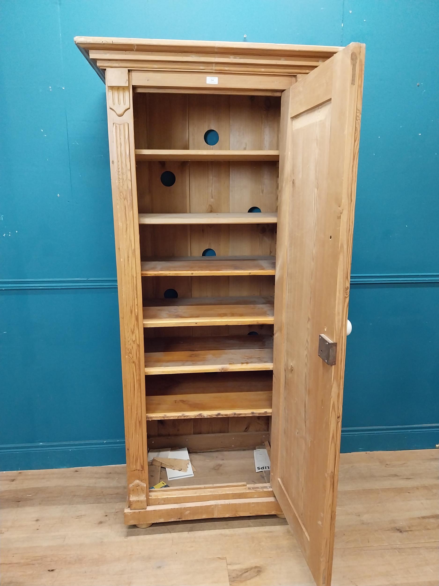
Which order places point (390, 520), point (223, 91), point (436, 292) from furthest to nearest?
1. point (436, 292)
2. point (390, 520)
3. point (223, 91)

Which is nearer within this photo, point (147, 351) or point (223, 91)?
point (223, 91)

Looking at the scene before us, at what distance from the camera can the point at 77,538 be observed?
75.2 inches

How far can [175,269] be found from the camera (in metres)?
1.83

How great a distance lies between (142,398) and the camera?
184cm

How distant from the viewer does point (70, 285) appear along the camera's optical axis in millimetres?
2221

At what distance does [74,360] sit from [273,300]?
1.16 meters

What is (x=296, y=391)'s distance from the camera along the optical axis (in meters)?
1.64

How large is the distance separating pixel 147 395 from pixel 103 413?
464 mm

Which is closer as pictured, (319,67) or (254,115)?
(319,67)

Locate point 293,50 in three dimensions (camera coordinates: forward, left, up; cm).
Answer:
(155, -28, 91)

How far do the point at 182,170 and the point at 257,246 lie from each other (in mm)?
560

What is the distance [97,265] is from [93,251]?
0.24 feet

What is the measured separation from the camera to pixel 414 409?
255cm

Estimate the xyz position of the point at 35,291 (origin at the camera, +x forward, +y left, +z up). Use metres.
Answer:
(2.22, 0.99, 0.01)

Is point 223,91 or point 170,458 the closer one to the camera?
point 223,91

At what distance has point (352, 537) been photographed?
6.30ft

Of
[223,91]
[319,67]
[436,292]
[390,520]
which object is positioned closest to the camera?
[319,67]

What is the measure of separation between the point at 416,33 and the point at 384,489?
2.39 m

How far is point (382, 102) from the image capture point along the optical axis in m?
2.16

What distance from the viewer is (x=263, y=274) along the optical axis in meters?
1.82

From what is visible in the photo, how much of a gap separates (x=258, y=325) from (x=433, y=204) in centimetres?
120

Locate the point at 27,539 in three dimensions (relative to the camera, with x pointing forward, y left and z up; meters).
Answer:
(1.91, 0.89, -1.14)
